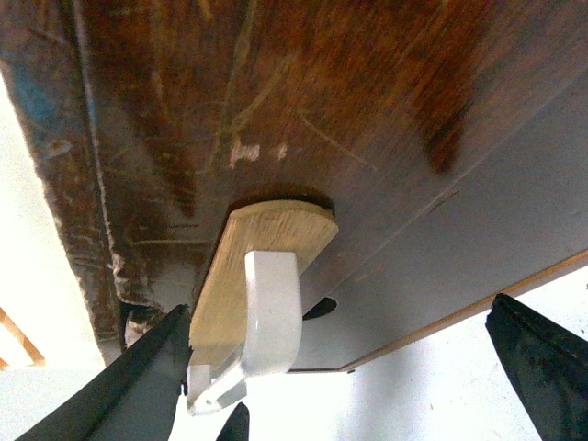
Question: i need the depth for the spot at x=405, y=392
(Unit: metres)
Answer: Estimated at 0.279 m.

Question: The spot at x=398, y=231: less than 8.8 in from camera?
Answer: Yes.

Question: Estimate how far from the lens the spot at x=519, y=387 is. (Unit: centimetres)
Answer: Close to 8.9 cm.

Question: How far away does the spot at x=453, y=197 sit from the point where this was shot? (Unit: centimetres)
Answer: I'd say 9.7 cm.

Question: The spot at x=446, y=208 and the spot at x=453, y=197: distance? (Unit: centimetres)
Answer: Close to 0.5 cm.

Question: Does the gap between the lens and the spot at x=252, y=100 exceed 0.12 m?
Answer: No.

